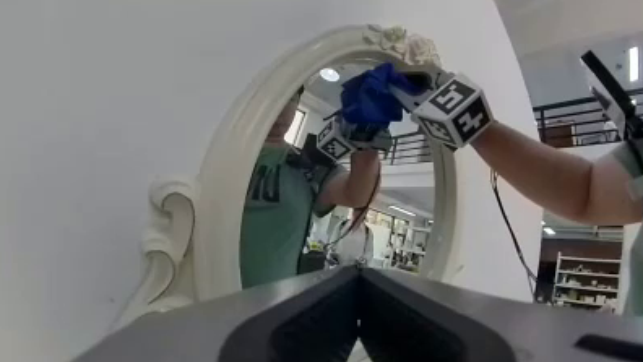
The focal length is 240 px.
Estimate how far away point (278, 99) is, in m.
0.290
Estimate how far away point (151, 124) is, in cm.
21.7
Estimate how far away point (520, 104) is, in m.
1.250
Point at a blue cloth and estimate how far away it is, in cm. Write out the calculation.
Location: (367, 103)
Edge pixels: (379, 65), (379, 125)
Apparent size = 125 - 65 = 60 px
Real size: about 10.8 cm
Depth = focal length * real size / apparent size = 240 * 10.8 / 60 = 43.2 cm
